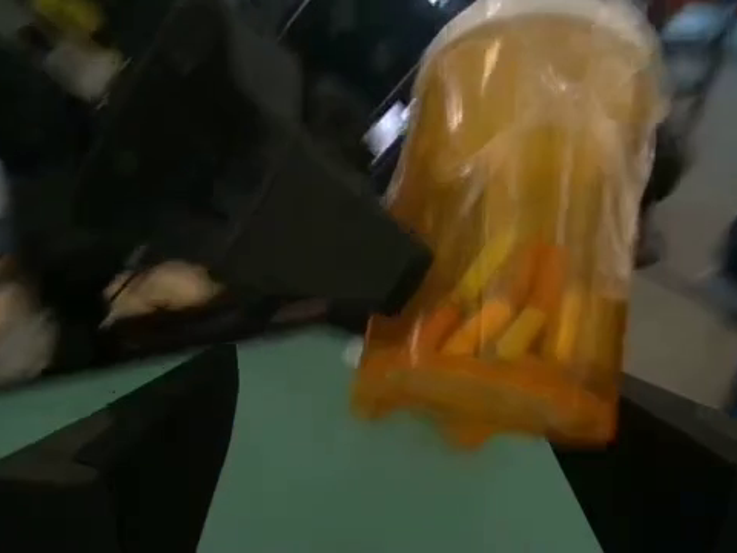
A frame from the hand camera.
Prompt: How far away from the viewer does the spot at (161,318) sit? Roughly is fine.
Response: ~19 inches

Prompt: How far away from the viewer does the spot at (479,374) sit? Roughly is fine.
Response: ~3 inches

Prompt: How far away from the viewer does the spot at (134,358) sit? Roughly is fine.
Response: ~18 inches

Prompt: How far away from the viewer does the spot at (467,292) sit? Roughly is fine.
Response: ~3 inches

